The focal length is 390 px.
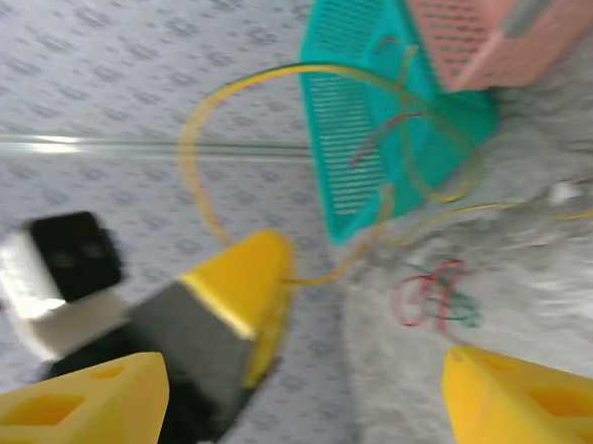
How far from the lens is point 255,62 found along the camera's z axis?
71.6 cm

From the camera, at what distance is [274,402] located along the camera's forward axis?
740 mm

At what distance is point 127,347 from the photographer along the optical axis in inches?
6.43

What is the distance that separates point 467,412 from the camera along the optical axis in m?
0.082

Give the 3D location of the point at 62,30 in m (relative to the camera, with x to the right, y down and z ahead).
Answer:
(-0.364, -0.299, 0.608)

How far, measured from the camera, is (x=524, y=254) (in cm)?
34.9

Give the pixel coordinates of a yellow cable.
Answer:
(193, 169)

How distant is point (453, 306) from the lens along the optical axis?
0.443m

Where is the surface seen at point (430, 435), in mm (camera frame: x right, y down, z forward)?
(169, 269, 489)

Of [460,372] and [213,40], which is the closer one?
[460,372]

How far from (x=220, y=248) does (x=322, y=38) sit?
46.0 cm

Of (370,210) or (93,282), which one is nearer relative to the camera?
(93,282)

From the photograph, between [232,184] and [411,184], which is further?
[232,184]

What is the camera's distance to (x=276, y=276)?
151mm

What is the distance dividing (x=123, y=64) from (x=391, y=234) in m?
0.541

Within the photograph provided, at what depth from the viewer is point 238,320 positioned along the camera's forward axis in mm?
140

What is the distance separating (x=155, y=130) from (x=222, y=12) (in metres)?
0.337

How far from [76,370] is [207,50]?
0.641 m
